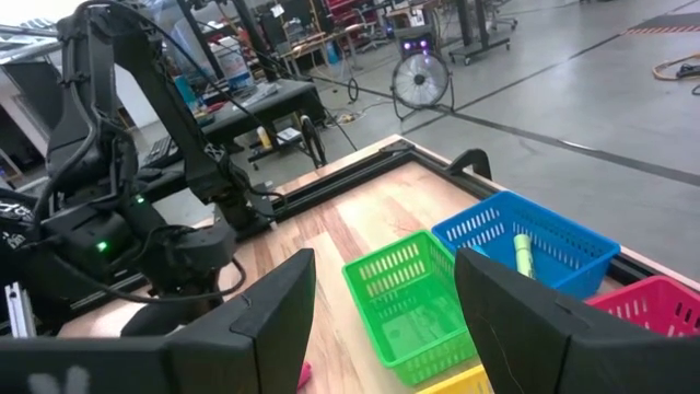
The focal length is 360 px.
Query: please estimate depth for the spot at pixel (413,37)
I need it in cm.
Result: The camera is 372.7 cm from the spot at pixel (413,37).
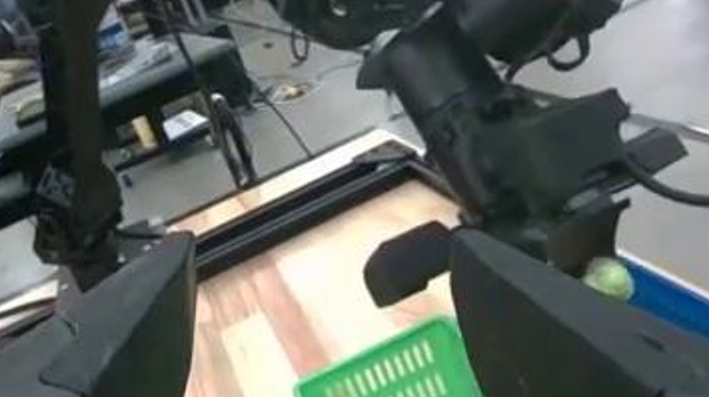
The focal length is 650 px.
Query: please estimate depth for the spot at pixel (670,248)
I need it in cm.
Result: The camera is 180.7 cm from the spot at pixel (670,248).
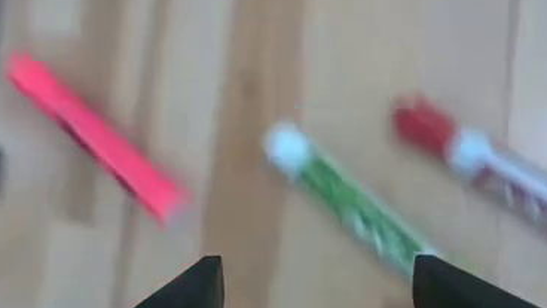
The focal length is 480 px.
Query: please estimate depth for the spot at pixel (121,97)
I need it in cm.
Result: The camera is 25.2 cm from the spot at pixel (121,97).
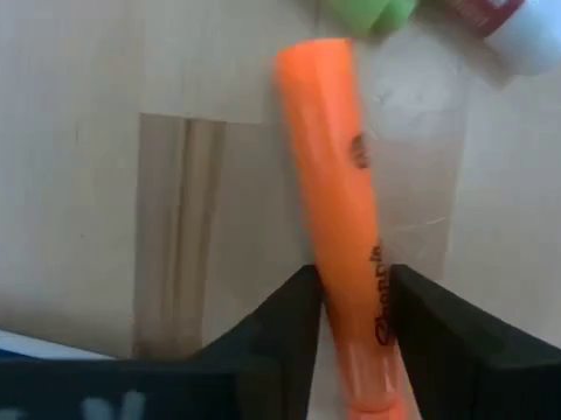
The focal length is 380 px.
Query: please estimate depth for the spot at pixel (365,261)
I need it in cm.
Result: The camera is 8.2 cm from the spot at pixel (365,261).
